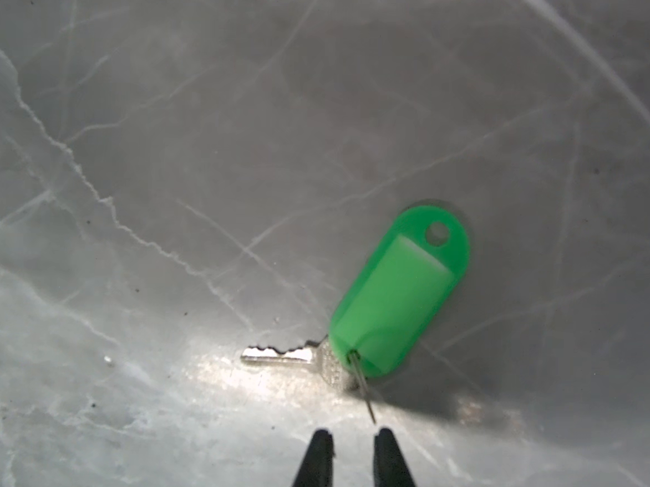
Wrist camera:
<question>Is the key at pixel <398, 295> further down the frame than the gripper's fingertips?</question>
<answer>No.</answer>
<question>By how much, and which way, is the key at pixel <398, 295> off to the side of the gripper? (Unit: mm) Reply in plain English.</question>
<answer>The lateral offset of the key at pixel <398, 295> from the gripper fingertips is 14 mm right.</answer>
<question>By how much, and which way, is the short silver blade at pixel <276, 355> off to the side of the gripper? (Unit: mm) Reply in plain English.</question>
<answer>The lateral offset of the short silver blade at pixel <276, 355> from the gripper fingertips is 21 mm left.</answer>
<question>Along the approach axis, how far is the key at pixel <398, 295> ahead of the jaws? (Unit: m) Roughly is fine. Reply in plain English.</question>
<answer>Moving straight along its axis, the tool tip reaches the level of the key at pixel <398, 295> after 0.02 m.</answer>
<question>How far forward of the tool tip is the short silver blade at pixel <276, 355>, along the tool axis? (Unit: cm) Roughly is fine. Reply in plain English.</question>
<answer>The approach depth from the fingertips to the short silver blade at pixel <276, 355> is about 2 cm.</answer>
